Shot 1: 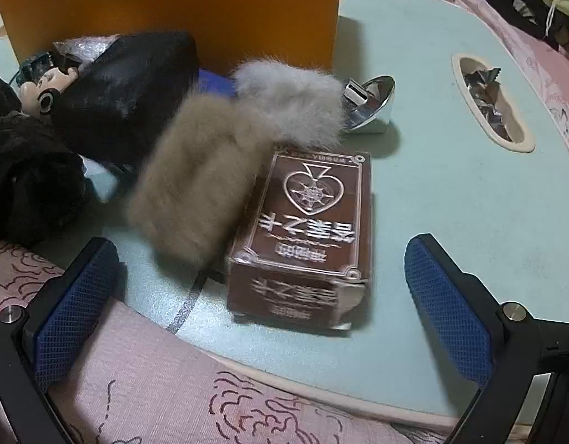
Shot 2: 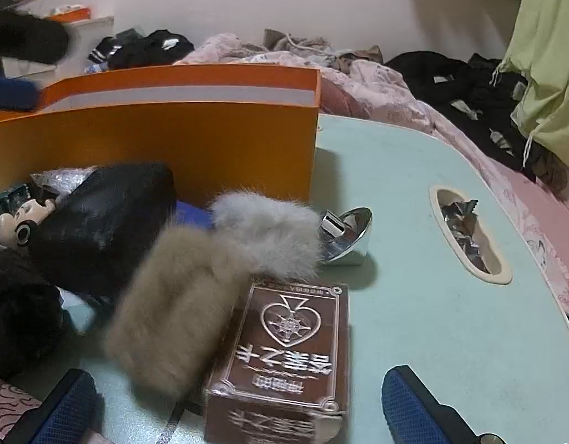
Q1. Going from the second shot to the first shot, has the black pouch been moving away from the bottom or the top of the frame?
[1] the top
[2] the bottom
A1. [2] the bottom

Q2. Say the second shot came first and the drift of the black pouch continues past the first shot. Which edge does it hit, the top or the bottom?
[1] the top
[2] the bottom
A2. [1] the top

